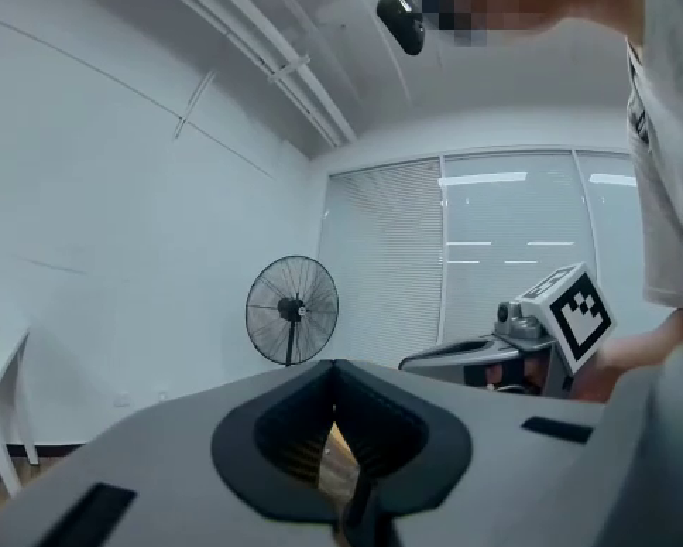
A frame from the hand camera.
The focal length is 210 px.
Euclidean the spot at pixel 421,74–the fan at pixel 292,310: 2.8 m
sensor-to-fan at pixel 292,310 distance: 1.5 m
closer: the spot at pixel 529,260 or the spot at pixel 297,137: the spot at pixel 529,260
range to the spot at pixel 435,341: 1.5 m
closest to lens, the spot at pixel 373,78 or the spot at pixel 405,245: the spot at pixel 405,245
the spot at pixel 242,123 vs the spot at pixel 421,74 farther: the spot at pixel 421,74
Distance (the spot at pixel 373,78, the spot at pixel 405,245): 2.1 m
